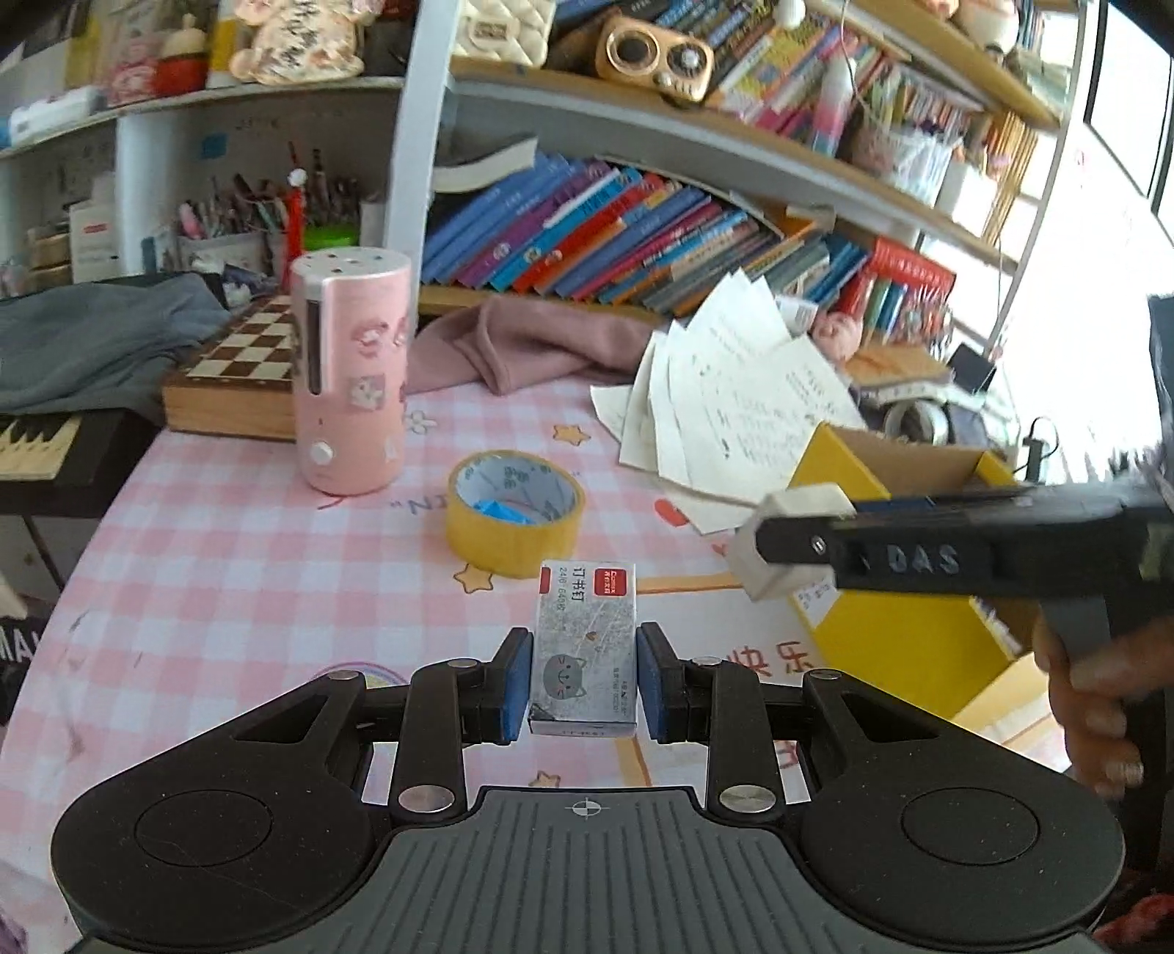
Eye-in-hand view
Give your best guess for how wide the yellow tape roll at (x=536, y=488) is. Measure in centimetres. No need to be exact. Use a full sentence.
The real width of the yellow tape roll at (x=536, y=488) is roughly 9 cm.
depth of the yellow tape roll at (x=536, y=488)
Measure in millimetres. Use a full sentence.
The camera is separated from the yellow tape roll at (x=536, y=488) by 399 mm.
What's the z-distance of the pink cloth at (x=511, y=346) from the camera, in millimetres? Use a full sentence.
The depth of the pink cloth at (x=511, y=346) is 564 mm.
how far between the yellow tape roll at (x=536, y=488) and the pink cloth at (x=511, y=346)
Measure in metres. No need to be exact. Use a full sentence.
A string stretched from the yellow tape roll at (x=536, y=488) to the pink cloth at (x=511, y=346) would measure 0.23 m.
